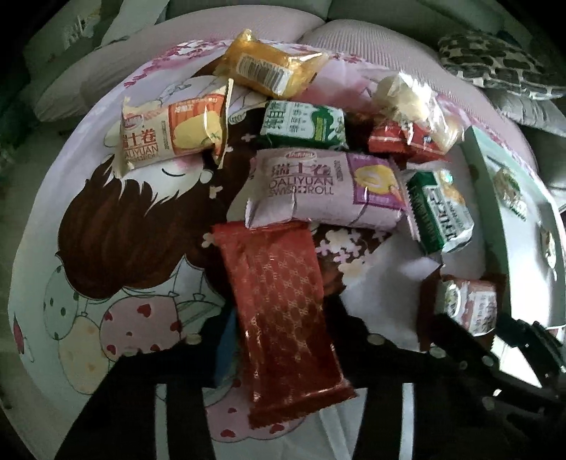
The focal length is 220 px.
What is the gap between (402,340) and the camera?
0.117 metres

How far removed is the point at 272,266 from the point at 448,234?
0.395 ft

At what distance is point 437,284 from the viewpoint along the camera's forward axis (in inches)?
4.23

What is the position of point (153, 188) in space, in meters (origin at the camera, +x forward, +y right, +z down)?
(0.140, -0.097, -0.042)

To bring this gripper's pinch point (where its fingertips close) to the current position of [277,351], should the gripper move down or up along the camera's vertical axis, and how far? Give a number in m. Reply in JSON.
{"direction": "down", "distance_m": 0.020}

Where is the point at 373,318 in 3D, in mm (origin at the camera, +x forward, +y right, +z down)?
(122, 57, 47)

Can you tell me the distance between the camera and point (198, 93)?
16.8 centimetres

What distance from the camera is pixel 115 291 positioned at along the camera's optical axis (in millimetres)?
113

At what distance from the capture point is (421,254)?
137mm

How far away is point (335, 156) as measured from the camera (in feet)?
0.402

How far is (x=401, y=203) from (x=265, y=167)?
8.5cm

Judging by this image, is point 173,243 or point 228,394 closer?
point 228,394

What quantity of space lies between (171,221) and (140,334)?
7.9 cm

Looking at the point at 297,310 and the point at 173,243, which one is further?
the point at 173,243

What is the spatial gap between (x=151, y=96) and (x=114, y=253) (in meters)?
0.180

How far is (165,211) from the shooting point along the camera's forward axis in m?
0.136

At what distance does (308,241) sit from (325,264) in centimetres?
2.1

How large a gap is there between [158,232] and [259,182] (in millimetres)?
77

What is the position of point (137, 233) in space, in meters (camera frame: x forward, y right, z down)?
(0.128, -0.101, -0.007)

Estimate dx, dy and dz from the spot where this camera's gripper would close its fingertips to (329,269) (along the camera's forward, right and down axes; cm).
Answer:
(0.1, 2.9, -1.9)

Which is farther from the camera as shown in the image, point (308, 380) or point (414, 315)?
point (414, 315)

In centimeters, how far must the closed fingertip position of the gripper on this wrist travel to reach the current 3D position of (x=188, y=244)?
6.9

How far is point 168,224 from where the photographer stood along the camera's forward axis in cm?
13.3

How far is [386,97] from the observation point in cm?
14.5

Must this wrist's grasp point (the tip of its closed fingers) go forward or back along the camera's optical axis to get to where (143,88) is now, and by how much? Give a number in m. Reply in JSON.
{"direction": "forward", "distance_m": 0.047}
